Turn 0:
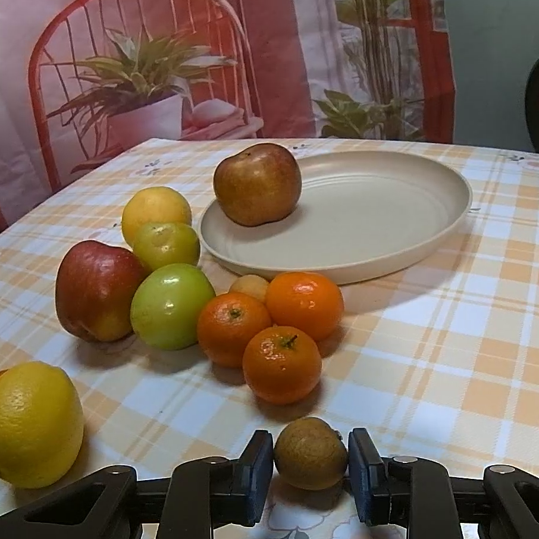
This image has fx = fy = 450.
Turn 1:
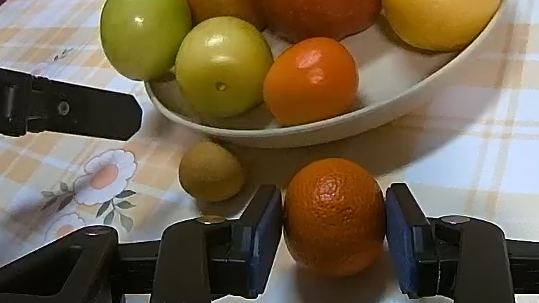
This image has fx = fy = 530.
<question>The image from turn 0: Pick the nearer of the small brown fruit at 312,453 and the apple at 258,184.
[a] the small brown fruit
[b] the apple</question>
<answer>[a] the small brown fruit</answer>
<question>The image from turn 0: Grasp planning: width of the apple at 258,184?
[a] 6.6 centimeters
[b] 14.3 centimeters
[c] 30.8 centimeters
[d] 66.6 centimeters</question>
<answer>[a] 6.6 centimeters</answer>
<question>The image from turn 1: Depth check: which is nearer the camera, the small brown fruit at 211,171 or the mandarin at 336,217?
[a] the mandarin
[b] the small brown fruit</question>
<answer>[a] the mandarin</answer>
